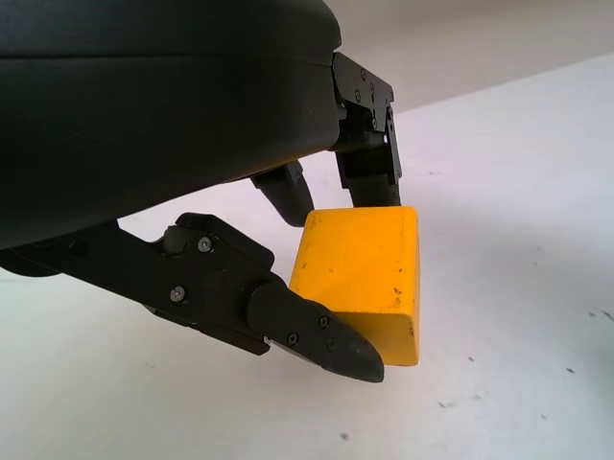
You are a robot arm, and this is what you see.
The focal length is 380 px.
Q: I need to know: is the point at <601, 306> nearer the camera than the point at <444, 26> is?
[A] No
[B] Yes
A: B
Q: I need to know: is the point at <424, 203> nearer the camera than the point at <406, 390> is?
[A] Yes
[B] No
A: B
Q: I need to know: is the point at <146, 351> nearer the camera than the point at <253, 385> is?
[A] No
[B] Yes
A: A
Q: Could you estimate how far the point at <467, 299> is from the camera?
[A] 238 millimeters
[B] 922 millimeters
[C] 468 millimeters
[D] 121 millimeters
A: A
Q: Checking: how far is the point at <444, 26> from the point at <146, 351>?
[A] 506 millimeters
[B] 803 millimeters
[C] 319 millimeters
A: A
